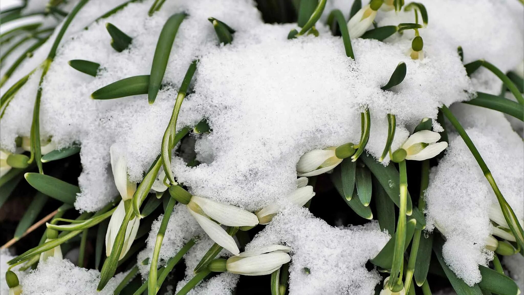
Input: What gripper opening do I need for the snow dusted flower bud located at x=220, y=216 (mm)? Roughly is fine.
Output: 12
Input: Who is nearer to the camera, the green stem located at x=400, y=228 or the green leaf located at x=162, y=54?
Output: green stem
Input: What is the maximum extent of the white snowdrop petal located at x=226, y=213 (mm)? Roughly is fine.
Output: 23
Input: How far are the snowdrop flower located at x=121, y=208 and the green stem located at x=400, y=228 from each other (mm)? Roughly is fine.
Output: 95
